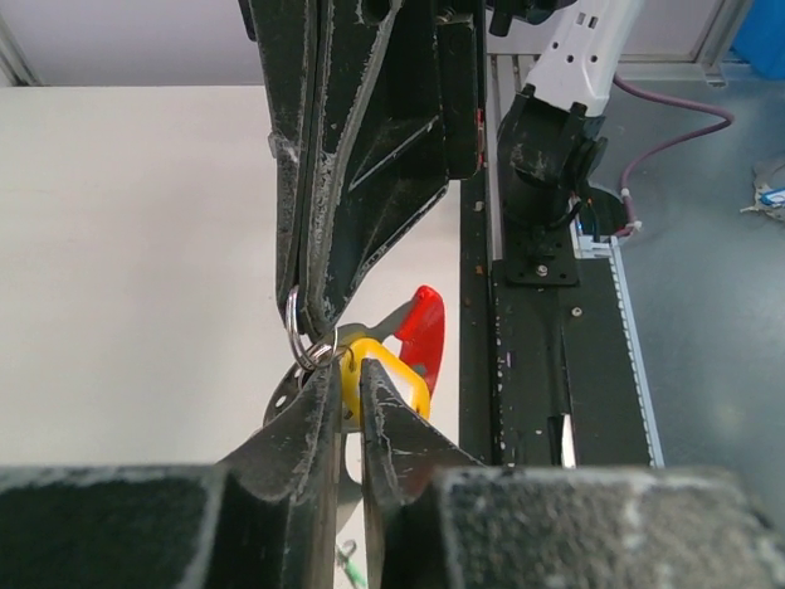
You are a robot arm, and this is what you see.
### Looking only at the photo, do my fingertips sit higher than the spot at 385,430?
Yes.

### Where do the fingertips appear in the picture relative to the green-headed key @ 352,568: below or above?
The fingertips appear above the green-headed key @ 352,568 in the picture.

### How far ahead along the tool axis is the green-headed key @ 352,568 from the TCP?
2.4 centimetres or so.

